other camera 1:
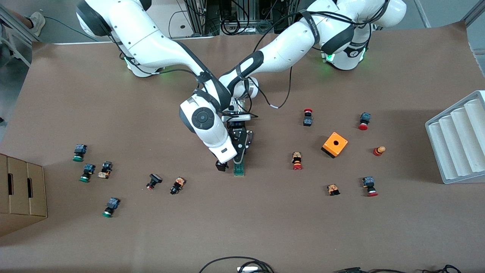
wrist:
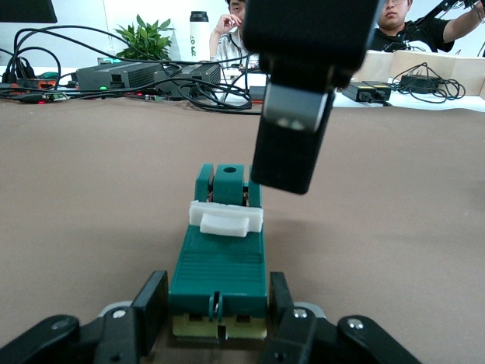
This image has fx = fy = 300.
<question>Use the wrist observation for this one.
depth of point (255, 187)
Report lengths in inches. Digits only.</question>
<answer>7.4</answer>
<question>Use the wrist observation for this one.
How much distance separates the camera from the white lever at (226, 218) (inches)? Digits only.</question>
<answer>6.1</answer>
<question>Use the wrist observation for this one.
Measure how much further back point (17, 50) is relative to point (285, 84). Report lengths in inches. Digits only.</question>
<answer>22.1</answer>
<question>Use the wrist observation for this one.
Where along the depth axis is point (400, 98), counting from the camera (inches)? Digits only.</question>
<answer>28.4</answer>
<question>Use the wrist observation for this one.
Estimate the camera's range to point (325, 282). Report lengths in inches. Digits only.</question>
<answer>6.9</answer>
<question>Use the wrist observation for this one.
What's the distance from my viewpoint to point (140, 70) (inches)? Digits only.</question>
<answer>27.0</answer>
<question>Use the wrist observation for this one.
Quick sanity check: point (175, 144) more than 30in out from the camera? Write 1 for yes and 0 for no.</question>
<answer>0</answer>
